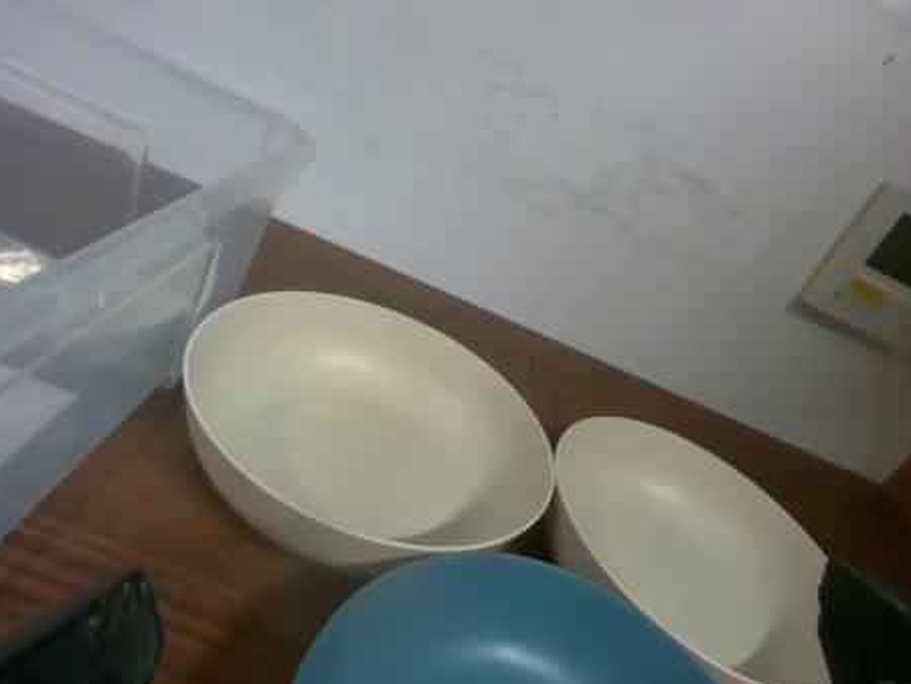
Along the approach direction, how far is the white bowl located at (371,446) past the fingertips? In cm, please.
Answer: About 26.9 centimetres.
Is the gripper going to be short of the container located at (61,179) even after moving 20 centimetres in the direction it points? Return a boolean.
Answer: True
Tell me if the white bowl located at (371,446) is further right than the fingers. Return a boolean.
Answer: False
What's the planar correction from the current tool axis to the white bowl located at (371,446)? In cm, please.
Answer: Left by 6.3 centimetres, then down by 14.1 centimetres.
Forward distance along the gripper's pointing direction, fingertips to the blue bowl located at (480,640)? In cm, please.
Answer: About 14.3 centimetres.
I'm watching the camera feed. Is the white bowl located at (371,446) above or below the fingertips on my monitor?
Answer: Above.
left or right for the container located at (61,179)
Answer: Left.
